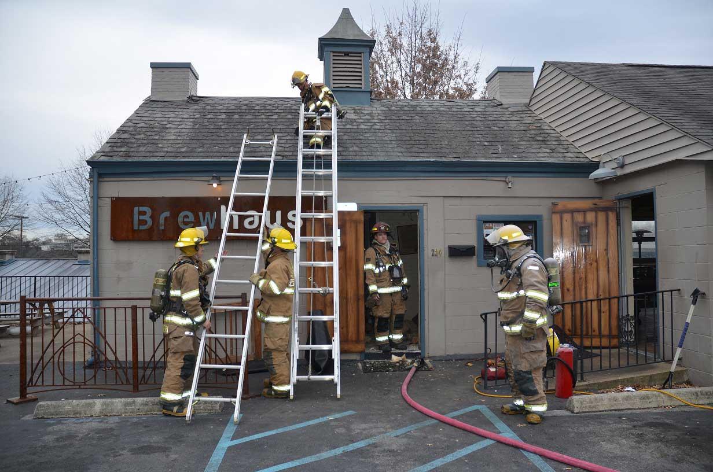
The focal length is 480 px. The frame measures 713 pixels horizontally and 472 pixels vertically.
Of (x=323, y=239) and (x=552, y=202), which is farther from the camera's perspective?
(x=552, y=202)

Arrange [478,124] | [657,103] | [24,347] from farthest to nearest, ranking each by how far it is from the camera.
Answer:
[478,124] → [657,103] → [24,347]

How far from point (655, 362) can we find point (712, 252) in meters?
1.73

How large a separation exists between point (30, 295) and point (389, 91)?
1594cm

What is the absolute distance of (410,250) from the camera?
11.0 m

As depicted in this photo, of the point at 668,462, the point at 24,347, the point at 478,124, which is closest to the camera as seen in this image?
the point at 668,462

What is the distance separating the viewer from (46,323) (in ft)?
44.0

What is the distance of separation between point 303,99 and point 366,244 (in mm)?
3853

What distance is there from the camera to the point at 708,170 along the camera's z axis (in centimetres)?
622

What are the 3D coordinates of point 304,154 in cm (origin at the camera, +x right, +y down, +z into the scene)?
(-81, -126, 737)

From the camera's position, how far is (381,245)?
7.81 metres

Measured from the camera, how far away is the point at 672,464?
13.2ft

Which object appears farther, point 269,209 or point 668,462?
point 269,209

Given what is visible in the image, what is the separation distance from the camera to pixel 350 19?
11.5 metres

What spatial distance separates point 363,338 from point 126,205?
4.48 metres

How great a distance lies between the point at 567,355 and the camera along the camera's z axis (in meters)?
5.65

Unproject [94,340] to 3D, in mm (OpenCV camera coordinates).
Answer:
(-3771, 1509, 6887)

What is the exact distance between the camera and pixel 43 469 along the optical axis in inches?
159

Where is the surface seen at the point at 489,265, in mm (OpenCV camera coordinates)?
(1563, 349, 5617)

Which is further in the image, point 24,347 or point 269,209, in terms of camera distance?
point 269,209

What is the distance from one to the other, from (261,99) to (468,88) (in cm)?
1403

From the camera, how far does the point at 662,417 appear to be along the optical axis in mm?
5172

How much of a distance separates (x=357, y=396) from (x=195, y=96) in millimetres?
7762
